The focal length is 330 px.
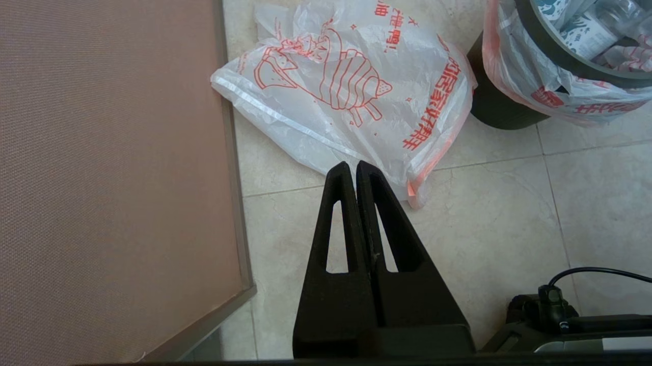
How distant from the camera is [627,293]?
634 mm

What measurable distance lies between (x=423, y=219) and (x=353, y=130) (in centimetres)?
22.3

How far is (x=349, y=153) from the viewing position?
63.7cm

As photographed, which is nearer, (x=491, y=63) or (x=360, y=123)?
(x=491, y=63)

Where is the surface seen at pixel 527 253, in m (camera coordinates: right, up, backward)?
(0.394, -0.131, -0.649)

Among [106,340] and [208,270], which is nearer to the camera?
[106,340]

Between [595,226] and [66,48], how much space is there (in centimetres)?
85.9

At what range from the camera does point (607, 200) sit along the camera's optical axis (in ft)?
2.161

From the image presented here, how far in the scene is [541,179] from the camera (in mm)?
668

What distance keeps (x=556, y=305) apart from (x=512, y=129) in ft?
1.266

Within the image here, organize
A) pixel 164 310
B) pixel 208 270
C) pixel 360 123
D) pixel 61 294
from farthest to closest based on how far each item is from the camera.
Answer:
pixel 360 123
pixel 208 270
pixel 164 310
pixel 61 294

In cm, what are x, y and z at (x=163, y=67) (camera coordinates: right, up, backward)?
(-20.7, 15.3, -42.3)

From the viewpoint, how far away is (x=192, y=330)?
40.1 centimetres

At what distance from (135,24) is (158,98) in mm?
85

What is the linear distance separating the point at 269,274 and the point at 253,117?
0.302m

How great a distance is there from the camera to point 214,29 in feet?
2.154

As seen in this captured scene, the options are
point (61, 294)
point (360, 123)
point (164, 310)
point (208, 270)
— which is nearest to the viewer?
point (61, 294)

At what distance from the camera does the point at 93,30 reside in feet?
1.029

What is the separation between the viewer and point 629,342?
0.386 meters

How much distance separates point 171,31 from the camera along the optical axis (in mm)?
460

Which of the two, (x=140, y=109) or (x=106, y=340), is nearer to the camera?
(x=106, y=340)

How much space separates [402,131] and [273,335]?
1.485ft

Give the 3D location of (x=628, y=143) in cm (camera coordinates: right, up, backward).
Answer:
(61.3, 9.0, -67.3)
